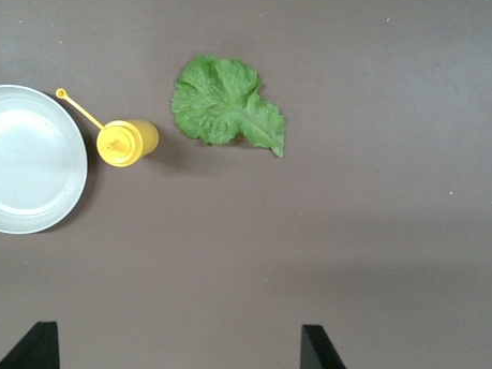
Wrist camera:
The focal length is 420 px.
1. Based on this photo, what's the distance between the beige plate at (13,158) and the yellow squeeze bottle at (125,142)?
roughly 23.8 centimeters
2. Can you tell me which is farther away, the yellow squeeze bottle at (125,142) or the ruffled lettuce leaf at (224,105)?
the ruffled lettuce leaf
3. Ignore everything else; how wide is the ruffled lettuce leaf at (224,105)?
roughly 14.6 centimeters
